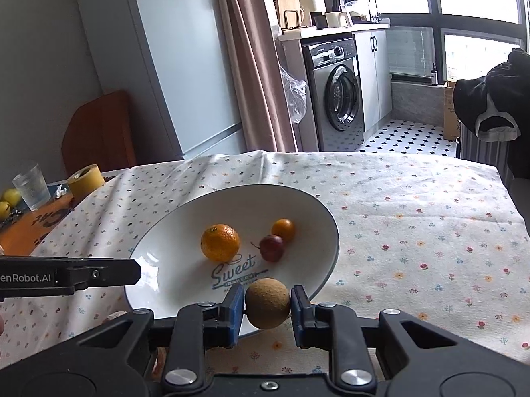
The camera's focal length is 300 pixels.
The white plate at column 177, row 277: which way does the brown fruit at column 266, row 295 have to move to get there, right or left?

left

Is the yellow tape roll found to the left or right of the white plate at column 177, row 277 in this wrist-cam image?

left

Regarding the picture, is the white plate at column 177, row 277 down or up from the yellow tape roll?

down

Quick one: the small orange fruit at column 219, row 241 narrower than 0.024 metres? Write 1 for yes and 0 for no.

0

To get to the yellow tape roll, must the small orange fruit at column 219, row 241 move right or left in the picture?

left

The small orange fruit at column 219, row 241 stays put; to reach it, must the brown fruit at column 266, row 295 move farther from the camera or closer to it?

farther

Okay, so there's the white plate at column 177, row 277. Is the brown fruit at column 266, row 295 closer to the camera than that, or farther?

closer

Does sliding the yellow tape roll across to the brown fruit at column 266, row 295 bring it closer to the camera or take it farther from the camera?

closer

